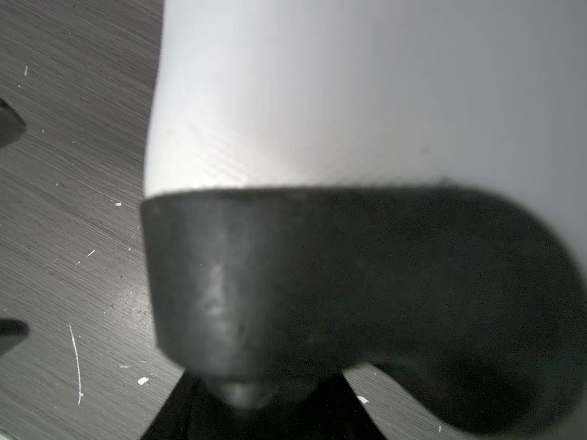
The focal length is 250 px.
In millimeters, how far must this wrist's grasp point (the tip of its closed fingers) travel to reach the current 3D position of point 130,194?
242

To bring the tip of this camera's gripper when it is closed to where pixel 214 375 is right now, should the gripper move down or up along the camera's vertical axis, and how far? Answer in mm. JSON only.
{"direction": "up", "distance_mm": 19}

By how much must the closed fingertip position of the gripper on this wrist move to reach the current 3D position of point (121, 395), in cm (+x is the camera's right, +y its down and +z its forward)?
(-17.2, 12.6, 15.0)

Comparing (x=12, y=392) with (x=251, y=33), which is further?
(x=12, y=392)

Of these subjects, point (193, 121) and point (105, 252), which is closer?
point (193, 121)

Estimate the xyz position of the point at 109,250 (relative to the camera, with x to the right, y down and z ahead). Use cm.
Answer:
(-20.2, 3.2, 24.7)

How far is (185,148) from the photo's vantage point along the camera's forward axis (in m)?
0.053

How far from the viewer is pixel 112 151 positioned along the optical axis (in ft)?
0.824

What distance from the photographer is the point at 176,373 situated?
248 millimetres

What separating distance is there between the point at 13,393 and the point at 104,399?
0.343ft

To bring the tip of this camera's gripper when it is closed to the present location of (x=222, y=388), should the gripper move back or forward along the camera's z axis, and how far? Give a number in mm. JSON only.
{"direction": "back", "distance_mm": 36}

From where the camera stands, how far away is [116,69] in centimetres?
25.4

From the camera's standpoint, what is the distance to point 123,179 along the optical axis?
25.1 centimetres

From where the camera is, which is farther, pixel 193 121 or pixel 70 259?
pixel 70 259

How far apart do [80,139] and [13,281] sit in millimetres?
166

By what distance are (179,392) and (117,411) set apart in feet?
0.931

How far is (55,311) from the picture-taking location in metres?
0.242

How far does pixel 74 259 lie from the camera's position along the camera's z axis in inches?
9.62

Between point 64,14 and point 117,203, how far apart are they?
213mm

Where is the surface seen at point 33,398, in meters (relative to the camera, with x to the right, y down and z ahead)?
(-0.285, 0.184, 0.237)

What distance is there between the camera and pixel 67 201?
246 mm

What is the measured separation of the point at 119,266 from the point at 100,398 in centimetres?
13.5

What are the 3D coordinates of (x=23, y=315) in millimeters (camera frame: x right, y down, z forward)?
(-300, 99, 239)

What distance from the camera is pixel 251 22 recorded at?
51 mm

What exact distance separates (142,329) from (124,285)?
0.157 feet
